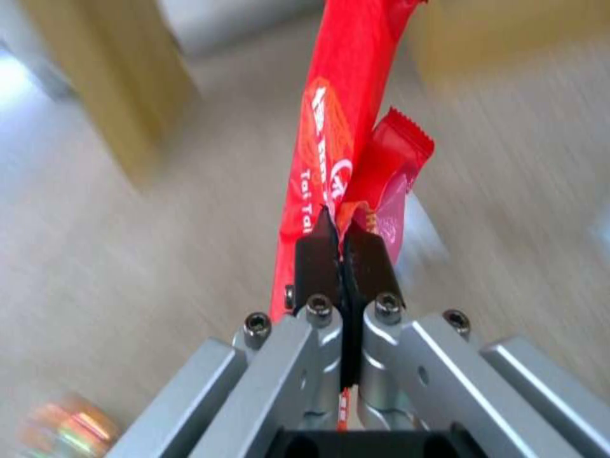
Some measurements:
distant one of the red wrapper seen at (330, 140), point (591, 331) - Point (591, 331).
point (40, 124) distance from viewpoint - 39.1 inches.
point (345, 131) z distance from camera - 5.5 inches.
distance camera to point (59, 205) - 25.8 inches.
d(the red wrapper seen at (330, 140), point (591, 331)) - 11.2 inches.
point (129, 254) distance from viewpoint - 19.6 inches.
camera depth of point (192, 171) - 22.9 inches.
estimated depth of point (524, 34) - 20.0 inches.
